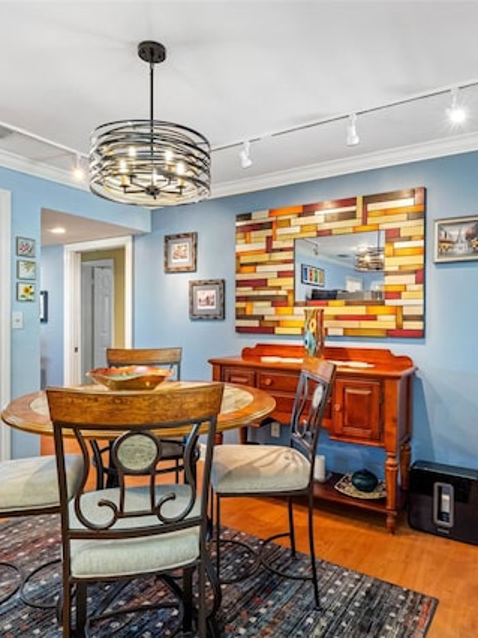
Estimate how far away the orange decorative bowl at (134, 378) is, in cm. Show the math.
Edge pixels: (89, 374), (170, 374)
Real span ~ 36.2 cm
Span in the image = 170 - 89 = 81 px
Focal length ~ 440 px
Distance = focal length * real span / span in the image = 440 * 36.2 / 81 = 196.6 cm
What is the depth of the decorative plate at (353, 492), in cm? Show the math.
Edge pixels: (334, 484), (385, 493)
Real span ~ 33.8 cm
Span in the image = sqrt((385 - 334)**2 + (493 - 484)**2) = 52 px
Distance = focal length * real span / span in the image = 440 * 33.8 / 52 = 286.0 cm
